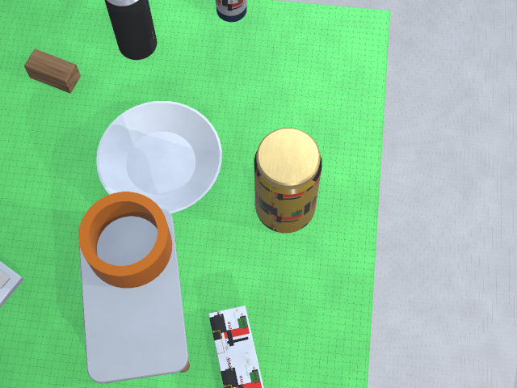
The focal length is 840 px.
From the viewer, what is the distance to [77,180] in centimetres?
108.3

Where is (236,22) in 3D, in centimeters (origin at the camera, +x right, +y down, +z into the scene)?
(-3.1, -23.9, 117.2)

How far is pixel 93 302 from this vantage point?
0.952m

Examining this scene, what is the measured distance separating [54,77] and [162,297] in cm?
34.7

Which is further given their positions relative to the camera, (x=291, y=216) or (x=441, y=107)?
(x=441, y=107)

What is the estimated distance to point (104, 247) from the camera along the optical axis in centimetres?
97.7

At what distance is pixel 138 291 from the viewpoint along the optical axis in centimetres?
95.7

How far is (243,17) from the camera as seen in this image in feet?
3.855

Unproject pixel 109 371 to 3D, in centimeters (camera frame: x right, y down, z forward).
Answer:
(-16.3, 19.4, 92.3)

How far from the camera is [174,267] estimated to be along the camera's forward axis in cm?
96.7

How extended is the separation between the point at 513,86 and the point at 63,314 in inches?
55.63

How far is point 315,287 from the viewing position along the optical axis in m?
1.027

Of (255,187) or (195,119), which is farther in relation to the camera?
(195,119)

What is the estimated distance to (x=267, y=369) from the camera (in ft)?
3.247

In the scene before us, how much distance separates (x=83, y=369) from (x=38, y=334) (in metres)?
0.071

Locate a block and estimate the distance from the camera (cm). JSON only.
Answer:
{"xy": [52, 70], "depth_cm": 110.6}

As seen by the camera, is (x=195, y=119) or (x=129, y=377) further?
(x=195, y=119)

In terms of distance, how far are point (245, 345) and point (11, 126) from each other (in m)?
0.433
